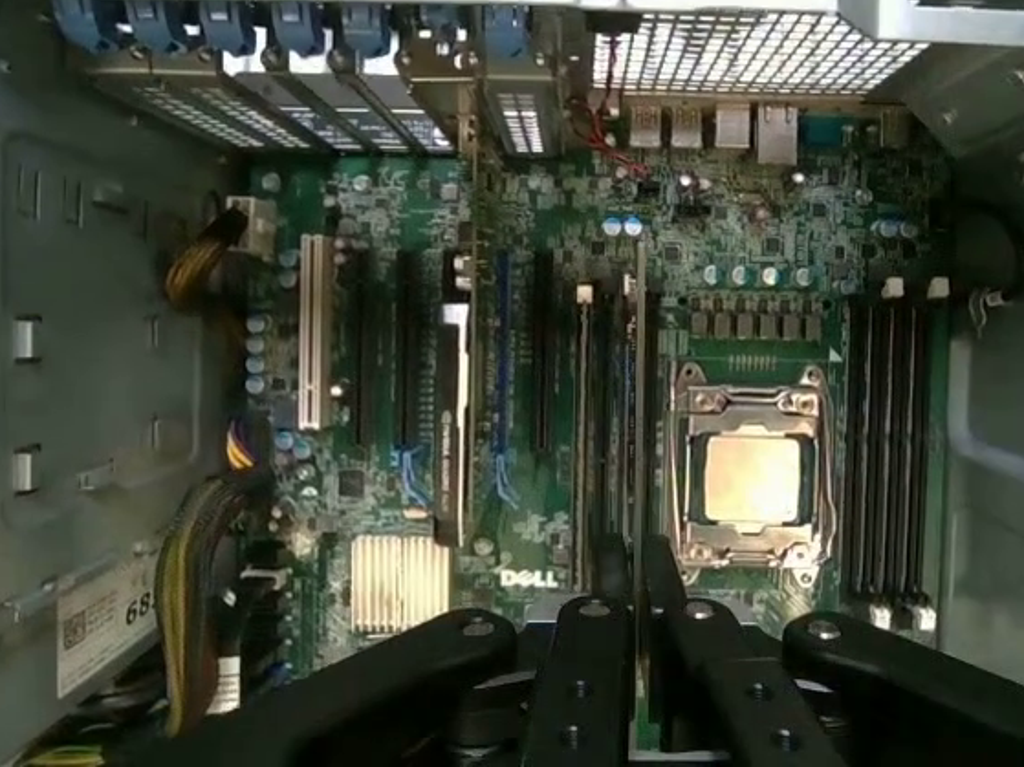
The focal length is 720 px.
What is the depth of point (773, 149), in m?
0.298
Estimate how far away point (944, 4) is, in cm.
19.7
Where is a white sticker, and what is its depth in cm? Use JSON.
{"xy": [107, 615], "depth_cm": 24.7}
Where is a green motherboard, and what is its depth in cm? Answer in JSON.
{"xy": [616, 277], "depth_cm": 31.9}
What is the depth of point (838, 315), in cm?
32.9
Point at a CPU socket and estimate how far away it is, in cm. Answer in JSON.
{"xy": [750, 454], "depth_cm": 32.4}
